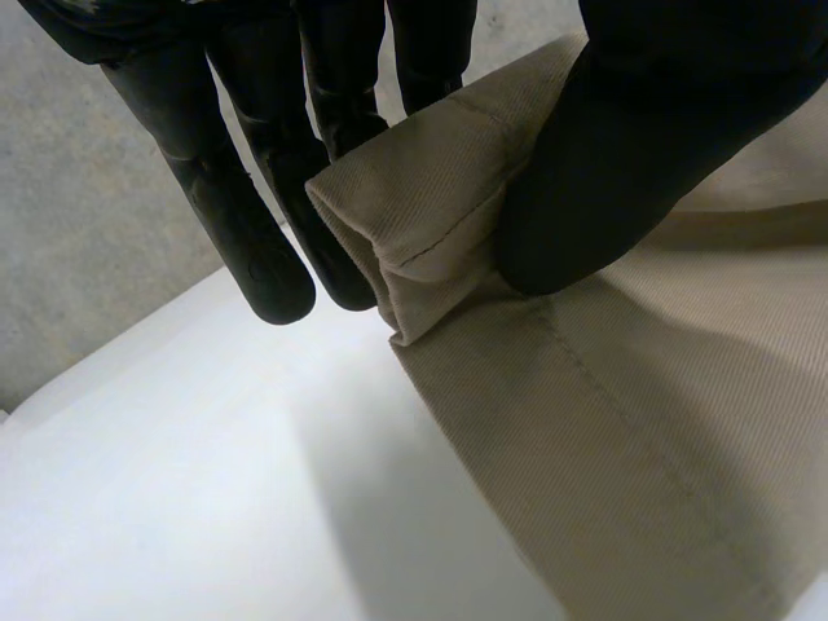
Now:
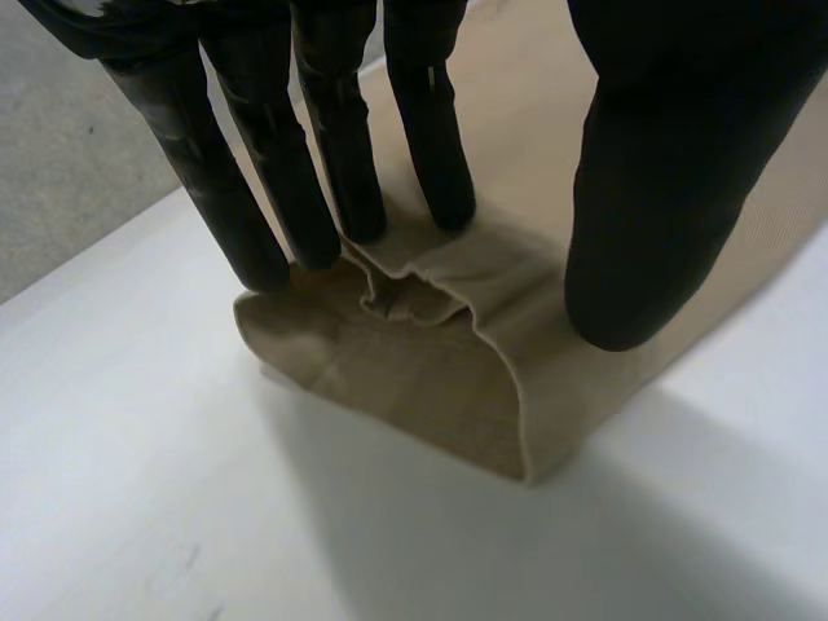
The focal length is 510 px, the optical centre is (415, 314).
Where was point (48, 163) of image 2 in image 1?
[173, 202]
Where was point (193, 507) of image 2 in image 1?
[357, 598]
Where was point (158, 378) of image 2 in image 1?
[297, 437]
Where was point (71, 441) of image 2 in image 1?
[215, 496]
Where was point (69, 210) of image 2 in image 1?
[188, 245]
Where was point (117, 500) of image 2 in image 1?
[271, 573]
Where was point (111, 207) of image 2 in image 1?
hidden
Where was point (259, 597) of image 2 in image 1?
out of view
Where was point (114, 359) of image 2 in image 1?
[247, 408]
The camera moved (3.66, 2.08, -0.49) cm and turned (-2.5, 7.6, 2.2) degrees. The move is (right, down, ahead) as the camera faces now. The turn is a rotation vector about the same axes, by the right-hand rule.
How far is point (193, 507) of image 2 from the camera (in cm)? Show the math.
Same point in image 1: (357, 598)
Lens distortion: small
With the camera's turn undone = (357, 598) rotated by (2.5, -7.6, -2.2) degrees = (300, 579)
Shift in x = 300 − 193 = 107 px
Pixels from centre = 300 − 415 = -115 px
Depth = (focal length × move right − pixels from centre × move ahead) / shift = (510 × 3.66 − (-115) × (-0.49)) / 107 = (1866.6 − 56.35) / 107 = 1810.25 / 107 = 16.9 cm
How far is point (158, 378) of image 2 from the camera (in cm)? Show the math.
Same point in image 1: (297, 437)
Lens distortion: small
With the camera's turn undone = (297, 437) rotated by (2.5, -7.6, -2.2) degrees = (229, 424)
Shift in x = 229 − 158 = 71 px
Pixels from centre = 229 − 415 = -186 px
Depth = (focal length × move right − pixels from centre × move ahead) / shift = (510 × 3.66 − (-186) × (-0.49)) / 71 = (1866.6 − 91.14) / 71 = 1775.46 / 71 = 25.0 cm
